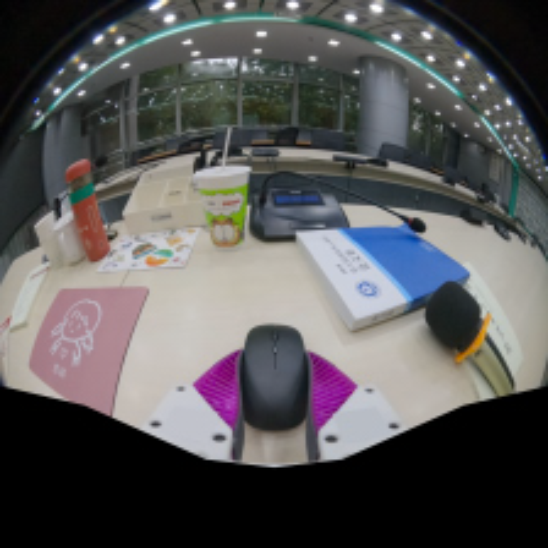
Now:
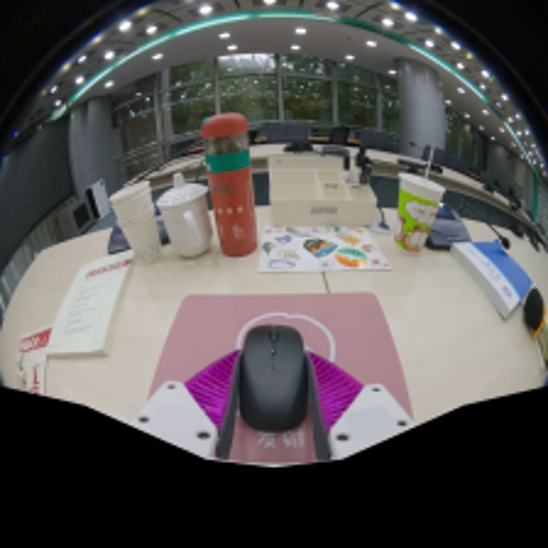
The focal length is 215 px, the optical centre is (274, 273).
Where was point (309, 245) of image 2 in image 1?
[136, 249]
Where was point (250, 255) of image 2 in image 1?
[101, 260]
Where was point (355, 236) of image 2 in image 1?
[182, 237]
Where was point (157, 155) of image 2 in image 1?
[121, 162]
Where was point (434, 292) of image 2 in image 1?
[217, 288]
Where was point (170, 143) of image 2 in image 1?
[131, 150]
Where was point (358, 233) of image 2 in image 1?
[187, 234]
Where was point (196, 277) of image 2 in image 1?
[70, 277]
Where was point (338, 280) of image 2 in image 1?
[134, 276]
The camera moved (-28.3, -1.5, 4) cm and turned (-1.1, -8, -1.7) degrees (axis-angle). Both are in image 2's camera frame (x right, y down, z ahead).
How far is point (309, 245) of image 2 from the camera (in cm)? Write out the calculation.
In image 1: (136, 249)
Lens distortion: too large to triangulate
Depth by eye ~ 36.5 cm
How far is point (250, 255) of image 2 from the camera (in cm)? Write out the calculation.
In image 1: (101, 260)
Lens distortion: too large to triangulate
Depth by eye ~ 35.2 cm
